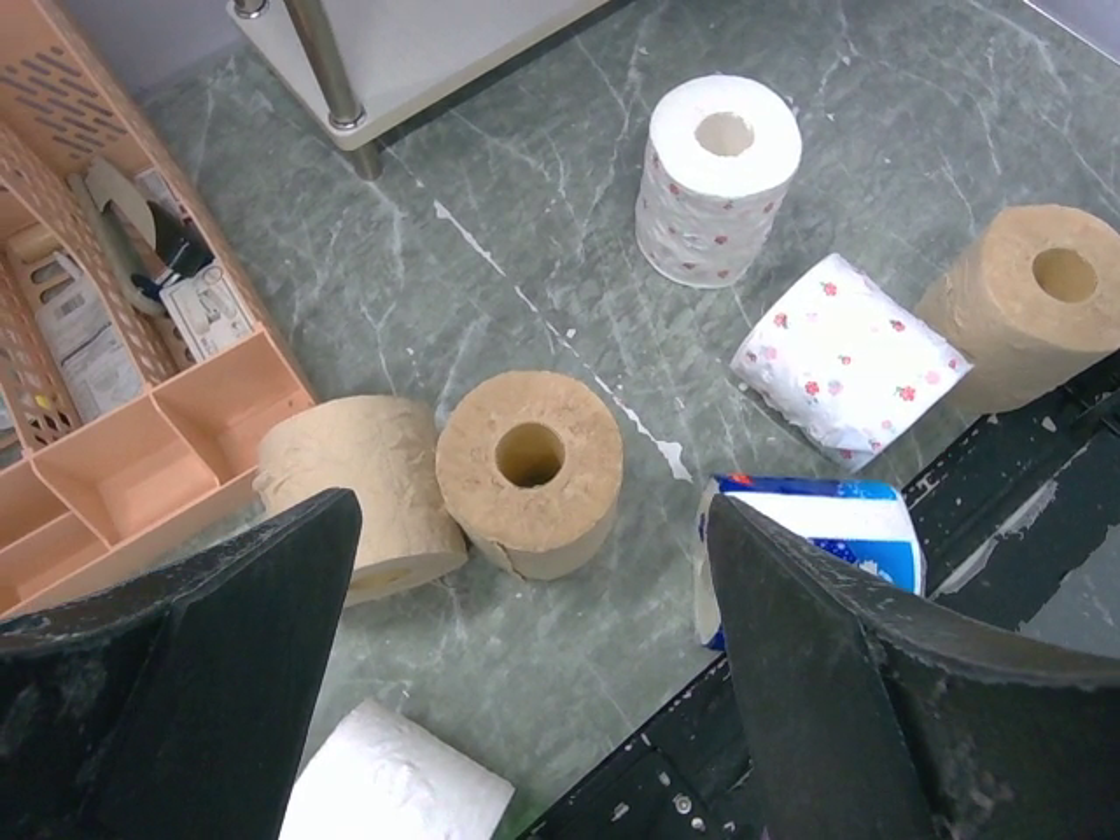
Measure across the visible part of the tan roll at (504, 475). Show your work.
Actual span ~ 10.6 cm
Edges: (438, 475), (620, 475)
Span in pixels = 620 - 438 = 182 px
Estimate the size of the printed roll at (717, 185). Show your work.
Actual span ~ 15.3 cm
Edges: (700, 286), (736, 77)
Span in pixels = sqrt((736 - 700)**2 + (286 - 77)**2) = 212 px
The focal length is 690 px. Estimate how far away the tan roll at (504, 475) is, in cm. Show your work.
Distance from the camera = focal length * actual span / span in pixels = 690 * 10.6 / 182 = 40.2 cm
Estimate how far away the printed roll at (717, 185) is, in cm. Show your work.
Distance from the camera = focal length * actual span / span in pixels = 690 * 15.3 / 212 = 49.8 cm
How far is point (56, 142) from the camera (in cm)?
53.0
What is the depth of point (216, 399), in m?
0.482
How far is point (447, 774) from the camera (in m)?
0.369
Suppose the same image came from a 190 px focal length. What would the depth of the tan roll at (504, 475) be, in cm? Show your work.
Distance from the camera = focal length * actual span / span in pixels = 190 * 10.6 / 182 = 11.1 cm
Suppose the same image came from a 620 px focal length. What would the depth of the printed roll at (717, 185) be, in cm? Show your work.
Distance from the camera = focal length * actual span / span in pixels = 620 * 15.3 / 212 = 44.7 cm
